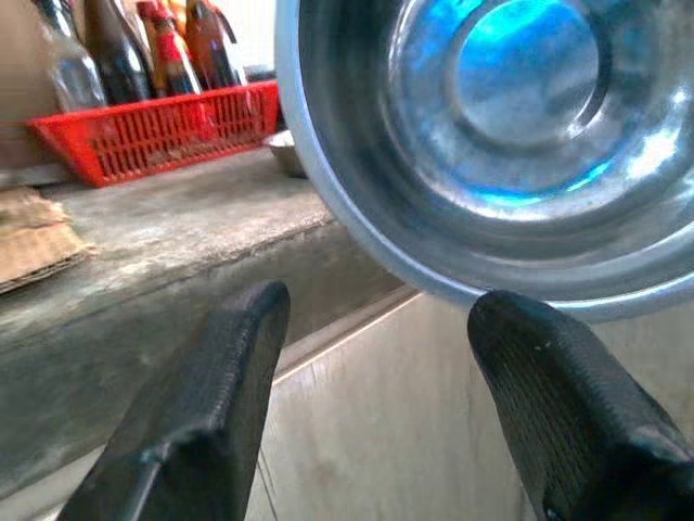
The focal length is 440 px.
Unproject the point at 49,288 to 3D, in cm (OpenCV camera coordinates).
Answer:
(-16.3, 1.5, 23.8)

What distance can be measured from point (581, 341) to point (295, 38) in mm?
113

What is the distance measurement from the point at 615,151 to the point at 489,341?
0.336ft

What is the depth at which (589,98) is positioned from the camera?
15.6 cm

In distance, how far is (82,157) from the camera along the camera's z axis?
487mm

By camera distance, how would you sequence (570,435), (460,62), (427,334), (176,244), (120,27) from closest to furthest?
(570,435)
(460,62)
(176,244)
(427,334)
(120,27)

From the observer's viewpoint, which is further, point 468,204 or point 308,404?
point 308,404

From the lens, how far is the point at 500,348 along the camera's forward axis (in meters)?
0.088

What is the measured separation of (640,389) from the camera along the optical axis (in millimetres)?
63

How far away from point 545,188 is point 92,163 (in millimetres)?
500

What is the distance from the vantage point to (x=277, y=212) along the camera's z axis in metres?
0.321

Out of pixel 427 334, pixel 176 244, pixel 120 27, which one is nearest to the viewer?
pixel 176 244

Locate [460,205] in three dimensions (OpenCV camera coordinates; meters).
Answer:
(0.041, -0.020, 0.163)

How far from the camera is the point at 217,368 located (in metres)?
0.064

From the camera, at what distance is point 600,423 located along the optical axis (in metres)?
0.058

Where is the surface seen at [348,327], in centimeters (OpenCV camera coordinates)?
(-0.1, 5.0, 33.1)

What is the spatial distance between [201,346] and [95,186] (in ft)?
1.734

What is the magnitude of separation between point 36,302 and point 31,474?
0.273 ft

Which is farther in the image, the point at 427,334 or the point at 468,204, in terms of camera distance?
the point at 427,334

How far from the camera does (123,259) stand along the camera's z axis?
27.0cm

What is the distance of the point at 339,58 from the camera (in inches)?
5.85

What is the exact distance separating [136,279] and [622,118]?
23.3 cm

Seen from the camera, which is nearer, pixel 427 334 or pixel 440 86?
pixel 440 86
